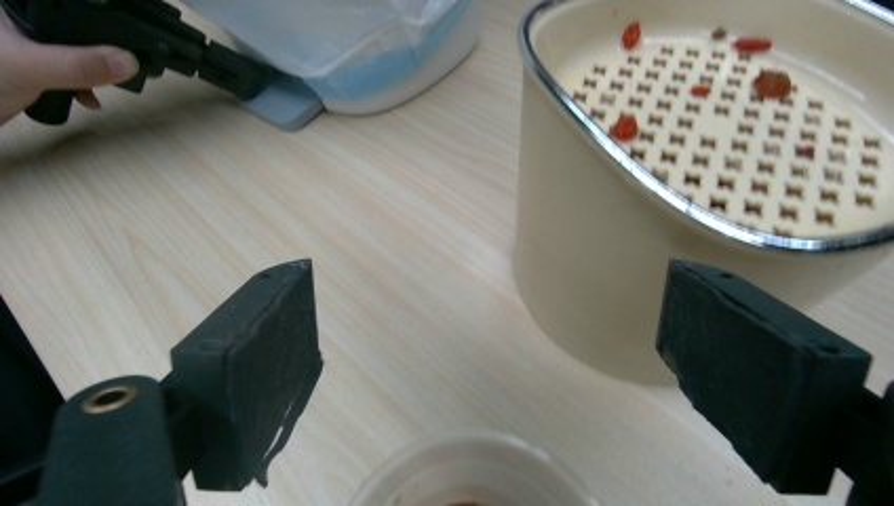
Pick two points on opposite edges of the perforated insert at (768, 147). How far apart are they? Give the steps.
Real size ≈ 11.6 cm
Opposite edges: (604, 56), (877, 207)
Size in the image = sqrt((877 - 604)^2 + (207 - 56)^2) = 312 px
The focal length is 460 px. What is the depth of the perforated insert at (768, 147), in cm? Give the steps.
Distance from the camera = focal length * real size / size in the image = 460 * 11.6 / 312 = 17.1 cm
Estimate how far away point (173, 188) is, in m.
0.304
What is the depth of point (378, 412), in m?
0.217
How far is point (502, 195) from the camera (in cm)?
29.7
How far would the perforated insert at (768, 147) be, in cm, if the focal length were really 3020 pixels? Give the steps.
Distance from the camera = focal length * real size / size in the image = 3020 * 11.6 / 312 = 112.3 cm
